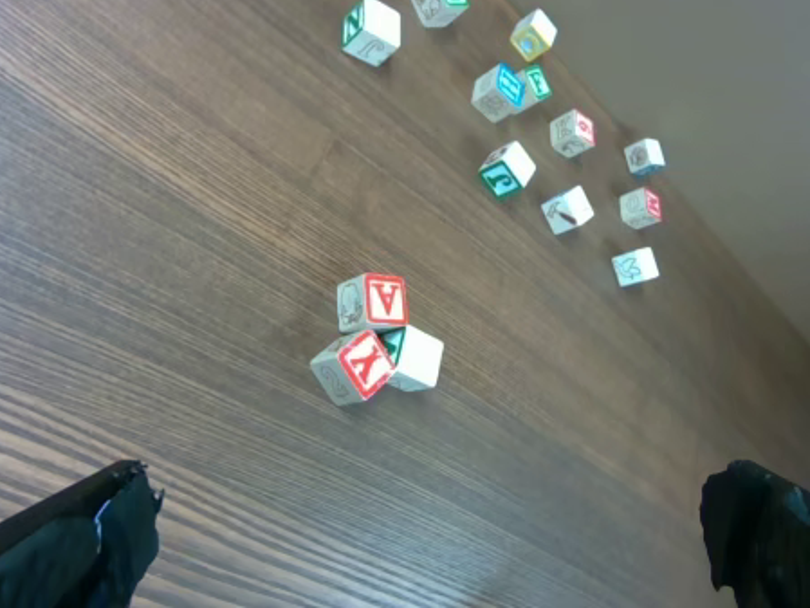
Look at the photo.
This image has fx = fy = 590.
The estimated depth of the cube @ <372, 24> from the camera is 39 centimetres.
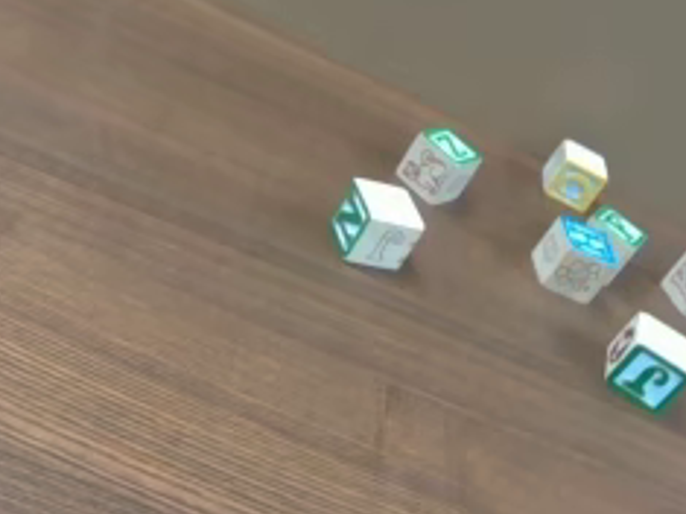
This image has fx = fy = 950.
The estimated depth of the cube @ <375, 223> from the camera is 43 centimetres.
